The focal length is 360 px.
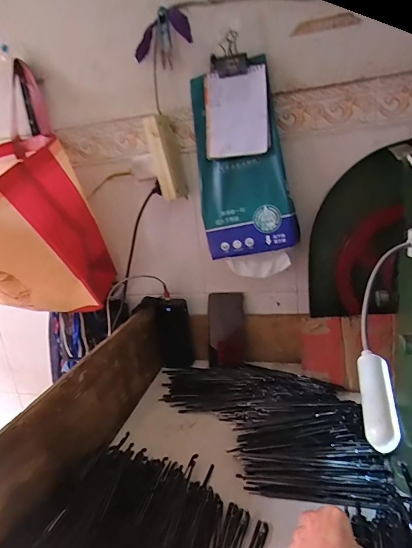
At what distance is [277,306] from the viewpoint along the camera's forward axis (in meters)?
0.756

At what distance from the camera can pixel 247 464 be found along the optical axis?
505 mm

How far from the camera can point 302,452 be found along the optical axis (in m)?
0.505

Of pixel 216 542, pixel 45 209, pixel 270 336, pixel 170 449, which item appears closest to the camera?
pixel 216 542

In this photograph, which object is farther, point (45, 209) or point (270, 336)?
point (270, 336)

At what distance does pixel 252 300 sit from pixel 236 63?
0.442 meters

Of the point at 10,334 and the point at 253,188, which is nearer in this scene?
the point at 253,188

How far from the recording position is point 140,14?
23.82 inches

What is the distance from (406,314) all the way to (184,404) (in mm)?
403

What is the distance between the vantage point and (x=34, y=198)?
1.974ft

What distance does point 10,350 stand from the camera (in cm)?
98.0

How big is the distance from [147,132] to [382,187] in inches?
16.00

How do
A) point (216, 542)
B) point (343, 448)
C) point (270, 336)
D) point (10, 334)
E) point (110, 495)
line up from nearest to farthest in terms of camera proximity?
point (216, 542)
point (110, 495)
point (343, 448)
point (270, 336)
point (10, 334)

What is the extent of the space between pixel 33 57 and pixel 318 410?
81.7cm

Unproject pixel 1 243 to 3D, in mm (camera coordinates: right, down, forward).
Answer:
(-327, -49, 576)

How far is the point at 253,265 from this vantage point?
66.5cm

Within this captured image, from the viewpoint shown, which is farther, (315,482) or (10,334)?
(10,334)

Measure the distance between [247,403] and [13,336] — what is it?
2.234 ft

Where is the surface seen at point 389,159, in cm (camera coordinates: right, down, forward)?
(25.4, -15.9, 49.7)

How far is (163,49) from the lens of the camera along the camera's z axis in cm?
63.1

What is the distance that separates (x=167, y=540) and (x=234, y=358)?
0.416m

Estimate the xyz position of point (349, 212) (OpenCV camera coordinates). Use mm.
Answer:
(247, -105, 619)

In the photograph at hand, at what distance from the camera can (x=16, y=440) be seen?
42.0cm
